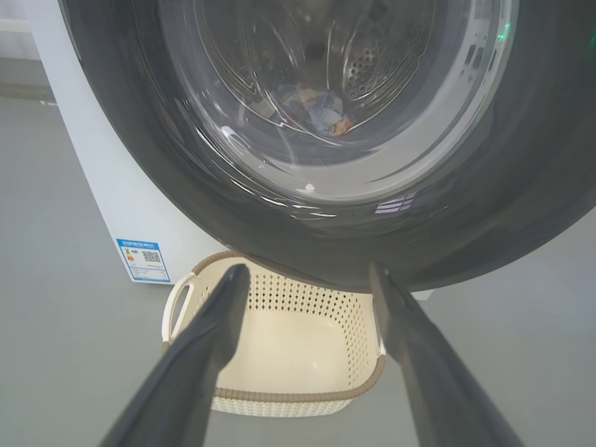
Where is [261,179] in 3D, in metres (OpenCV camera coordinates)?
(-0.042, -0.052, 0.362)

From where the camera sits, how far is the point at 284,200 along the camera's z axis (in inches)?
14.36

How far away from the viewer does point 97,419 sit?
0.420 metres

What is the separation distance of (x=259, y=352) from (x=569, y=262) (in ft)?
2.639

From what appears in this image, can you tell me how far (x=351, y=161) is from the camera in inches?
15.50

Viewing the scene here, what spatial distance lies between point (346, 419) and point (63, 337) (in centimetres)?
45.7

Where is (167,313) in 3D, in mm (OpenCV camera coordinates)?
(-157, 109, 380)

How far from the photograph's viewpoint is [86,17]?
0.248 m

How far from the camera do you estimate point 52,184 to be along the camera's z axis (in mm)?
728

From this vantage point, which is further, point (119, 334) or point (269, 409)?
point (119, 334)

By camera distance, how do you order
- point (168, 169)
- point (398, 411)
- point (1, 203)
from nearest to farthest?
point (168, 169) → point (398, 411) → point (1, 203)

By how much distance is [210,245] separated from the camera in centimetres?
48.7

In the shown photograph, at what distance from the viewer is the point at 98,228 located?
66.2 centimetres

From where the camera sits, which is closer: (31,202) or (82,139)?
(82,139)

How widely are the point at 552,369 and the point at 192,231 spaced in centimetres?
66.8

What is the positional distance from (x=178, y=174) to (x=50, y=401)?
1.227 ft

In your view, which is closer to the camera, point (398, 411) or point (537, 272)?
point (398, 411)

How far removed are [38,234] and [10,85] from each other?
0.567m

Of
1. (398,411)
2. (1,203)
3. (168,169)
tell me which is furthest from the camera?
(1,203)

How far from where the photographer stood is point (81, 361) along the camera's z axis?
0.473 meters

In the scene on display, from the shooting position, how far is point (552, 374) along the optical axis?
0.504m

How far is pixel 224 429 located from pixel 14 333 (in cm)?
37.0

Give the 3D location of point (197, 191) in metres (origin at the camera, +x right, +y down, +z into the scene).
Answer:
(-0.115, -0.037, 0.361)
